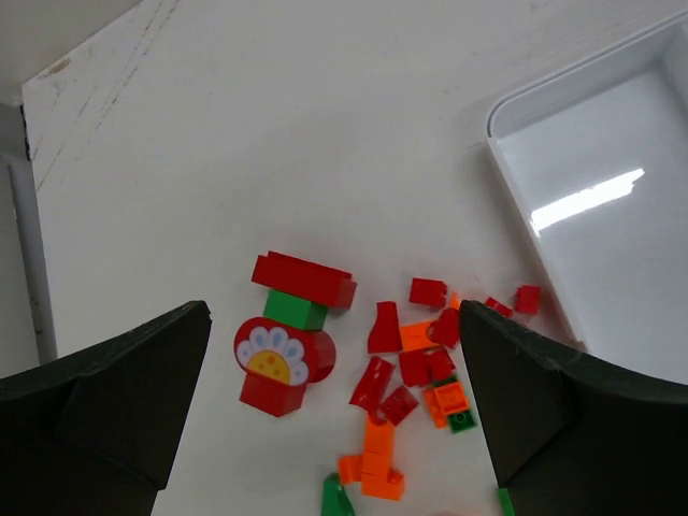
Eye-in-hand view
[request] Moving leftward in the image from the tiny green lego at pixel 462,421, is the gripper heading toward or away from the green lego brick at pixel 302,314?
[reply] Toward.
[request] Counting objects from the left edge of the photo, would the green lego brick at pixel 302,314 be counted before the tiny green lego at pixel 462,421?
[reply] Yes.
